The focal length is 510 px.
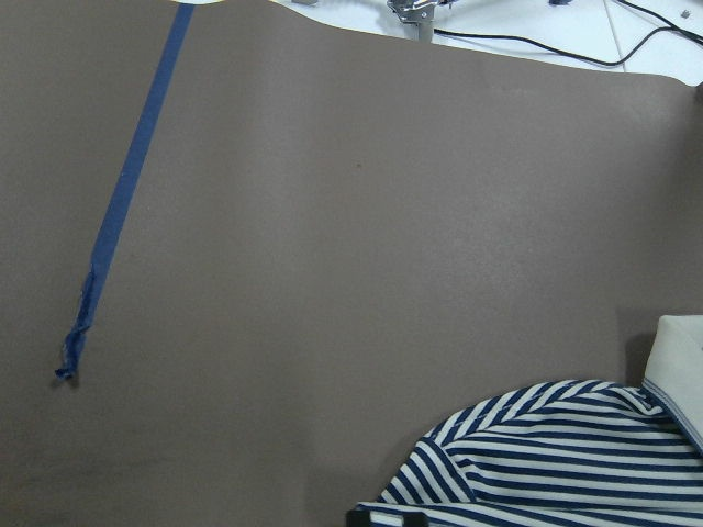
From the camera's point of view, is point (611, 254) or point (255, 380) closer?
point (255, 380)

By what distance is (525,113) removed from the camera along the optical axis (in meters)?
0.337

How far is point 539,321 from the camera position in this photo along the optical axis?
0.874 feet

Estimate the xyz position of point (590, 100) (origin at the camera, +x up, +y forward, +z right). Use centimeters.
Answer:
(11.5, 35.3, 16.5)

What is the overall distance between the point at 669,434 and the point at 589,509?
0.196 feet

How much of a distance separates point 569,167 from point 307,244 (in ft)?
0.577

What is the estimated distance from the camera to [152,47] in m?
0.317

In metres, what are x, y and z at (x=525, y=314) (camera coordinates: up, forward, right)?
(-0.025, 0.267, 0.091)

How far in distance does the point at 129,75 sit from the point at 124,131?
0.044m

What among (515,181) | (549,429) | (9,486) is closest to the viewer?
(9,486)

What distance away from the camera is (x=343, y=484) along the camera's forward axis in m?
0.216

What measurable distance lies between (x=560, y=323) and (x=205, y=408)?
0.182 m

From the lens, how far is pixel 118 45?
1.027 feet

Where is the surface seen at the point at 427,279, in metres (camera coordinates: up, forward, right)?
(-0.007, 0.268, 0.040)

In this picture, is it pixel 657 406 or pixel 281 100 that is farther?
pixel 281 100

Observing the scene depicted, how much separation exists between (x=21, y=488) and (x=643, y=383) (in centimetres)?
28.0

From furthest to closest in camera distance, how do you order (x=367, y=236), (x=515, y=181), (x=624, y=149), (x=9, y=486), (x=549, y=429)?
(x=624, y=149)
(x=515, y=181)
(x=367, y=236)
(x=549, y=429)
(x=9, y=486)

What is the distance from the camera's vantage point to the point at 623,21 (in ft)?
1.940

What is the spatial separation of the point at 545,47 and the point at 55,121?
483 millimetres

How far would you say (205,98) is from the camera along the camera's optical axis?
0.303 meters

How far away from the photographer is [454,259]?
27.6 cm

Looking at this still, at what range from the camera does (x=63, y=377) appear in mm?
218

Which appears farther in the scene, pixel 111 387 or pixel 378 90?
pixel 378 90
